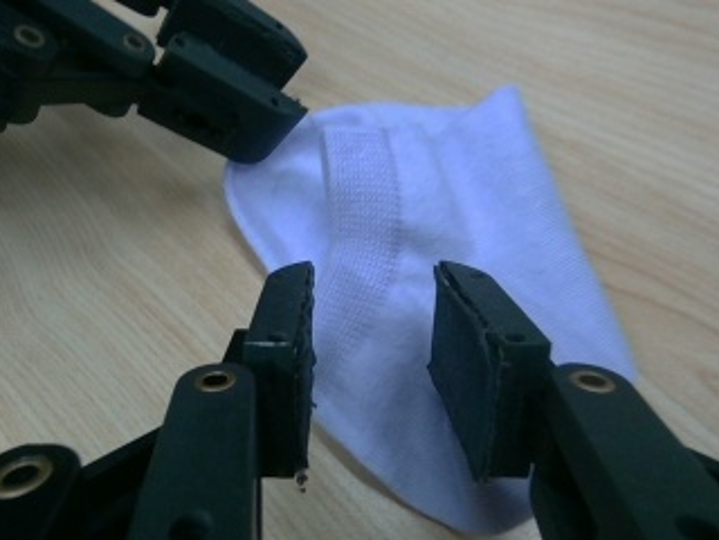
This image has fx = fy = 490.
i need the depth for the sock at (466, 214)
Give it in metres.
roughly 0.131 metres
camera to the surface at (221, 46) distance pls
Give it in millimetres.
roughly 145 millimetres
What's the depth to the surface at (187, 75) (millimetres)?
roughly 123 millimetres
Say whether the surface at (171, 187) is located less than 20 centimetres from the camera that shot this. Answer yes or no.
yes
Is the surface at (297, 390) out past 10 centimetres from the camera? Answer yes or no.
no
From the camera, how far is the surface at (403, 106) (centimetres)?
roughly 16.5 centimetres
